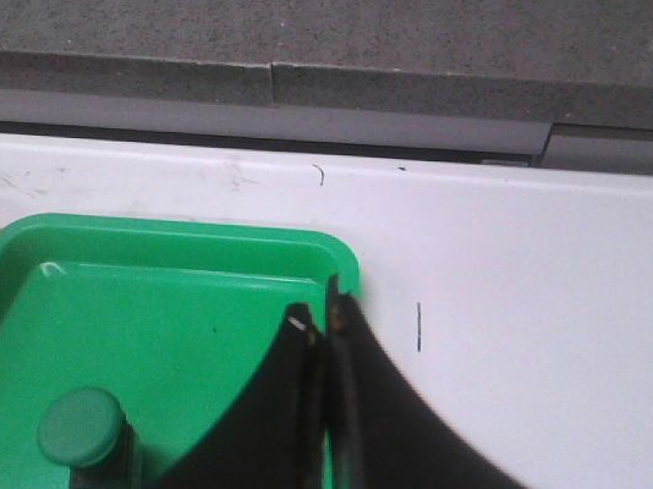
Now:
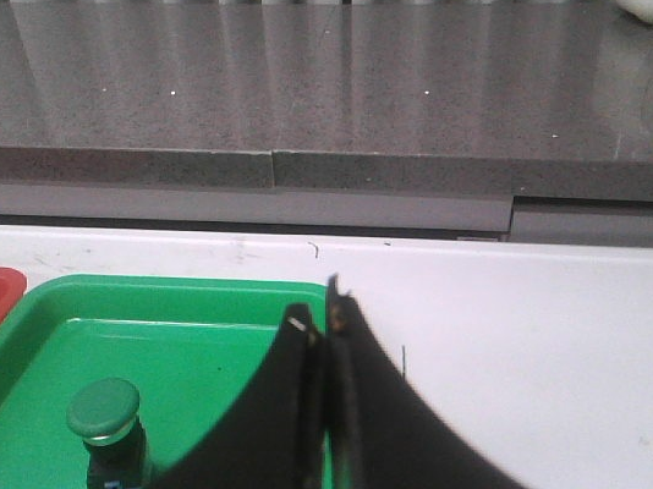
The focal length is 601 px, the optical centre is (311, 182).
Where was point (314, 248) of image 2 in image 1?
[319, 173]
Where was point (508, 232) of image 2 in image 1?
[540, 156]
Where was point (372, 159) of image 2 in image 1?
[391, 76]
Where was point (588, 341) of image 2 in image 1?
[625, 304]
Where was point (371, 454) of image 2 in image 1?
on the gripper
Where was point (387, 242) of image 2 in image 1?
[401, 166]
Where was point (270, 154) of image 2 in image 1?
[269, 68]
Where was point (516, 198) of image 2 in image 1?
[558, 124]
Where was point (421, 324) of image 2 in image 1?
[439, 277]
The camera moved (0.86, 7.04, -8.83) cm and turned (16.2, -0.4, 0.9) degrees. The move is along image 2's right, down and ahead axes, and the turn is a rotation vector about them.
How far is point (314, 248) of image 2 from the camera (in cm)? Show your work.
Match in image 1: (319, 173)
Lens distortion: small
Without the rotation = (319, 173) rotated by (-16.2, 0.4, -0.9) degrees = (325, 347)
Disparity in y = 347 - 248 = 99 px
Pixels from centre = 347 - 182 = 165 px
Depth = (focal length * move down - pixels from centre * move ahead) / disparity = (601 * 7.04 - 165 * (-8.83)) / 99 = (4231.04 - (-1456.95)) / 99 = 5687.99 / 99 = 57.5 cm
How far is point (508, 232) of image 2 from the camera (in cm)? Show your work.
Match in image 1: (540, 156)
Lens distortion: small
Without the rotation = (540, 156) rotated by (-16.2, 0.4, -0.9) degrees = (552, 325)
Disparity in y = 325 - 232 = 93 px
Pixels from centre = 325 - 182 = 143 px
Depth = (focal length * move down - pixels from centre * move ahead) / disparity = (601 * 7.04 - 143 * (-8.83)) / 93 = (4231.04 - (-1262.69)) / 93 = 5493.73 / 93 = 59.1 cm
